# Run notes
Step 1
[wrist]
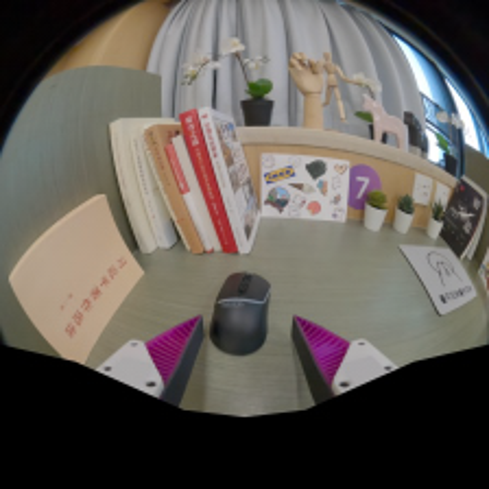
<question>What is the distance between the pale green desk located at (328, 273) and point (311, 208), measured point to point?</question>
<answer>Roughly 19.4 cm.</answer>
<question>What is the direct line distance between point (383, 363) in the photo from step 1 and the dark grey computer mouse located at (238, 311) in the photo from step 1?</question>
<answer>Roughly 14.3 cm.</answer>
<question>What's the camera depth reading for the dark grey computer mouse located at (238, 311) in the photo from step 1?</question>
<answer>Roughly 18.2 cm.</answer>
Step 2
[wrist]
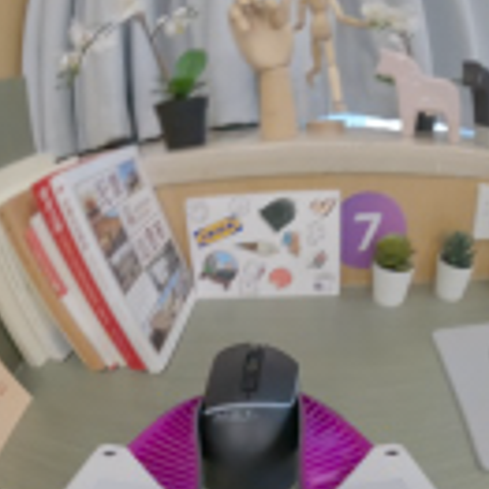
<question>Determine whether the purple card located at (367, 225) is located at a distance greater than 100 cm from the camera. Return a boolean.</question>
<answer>False</answer>
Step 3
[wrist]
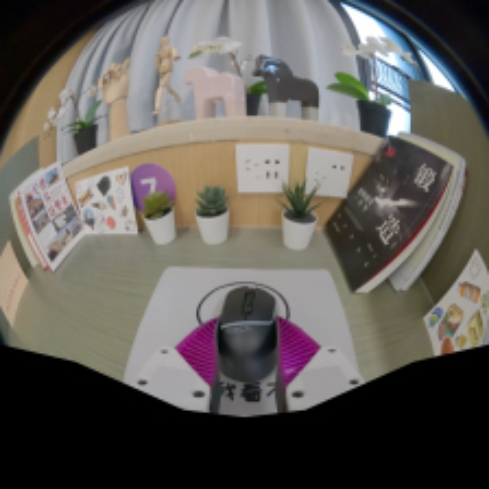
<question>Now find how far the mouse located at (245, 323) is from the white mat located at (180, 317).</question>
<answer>Roughly 12.4 cm.</answer>
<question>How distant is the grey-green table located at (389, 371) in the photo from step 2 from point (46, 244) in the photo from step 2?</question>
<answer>Roughly 38.6 cm.</answer>
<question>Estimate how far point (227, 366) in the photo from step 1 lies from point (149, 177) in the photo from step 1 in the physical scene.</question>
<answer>Roughly 29.5 cm.</answer>
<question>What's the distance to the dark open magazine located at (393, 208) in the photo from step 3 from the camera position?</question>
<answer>Roughly 20.0 cm.</answer>
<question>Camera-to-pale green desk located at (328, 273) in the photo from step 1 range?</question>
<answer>Roughly 27.0 cm.</answer>
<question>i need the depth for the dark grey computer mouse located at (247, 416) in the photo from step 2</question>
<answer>Roughly 11.9 cm.</answer>
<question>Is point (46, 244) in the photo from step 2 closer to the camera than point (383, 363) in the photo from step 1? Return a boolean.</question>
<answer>False</answer>
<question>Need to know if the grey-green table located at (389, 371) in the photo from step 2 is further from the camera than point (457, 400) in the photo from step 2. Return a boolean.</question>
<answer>True</answer>
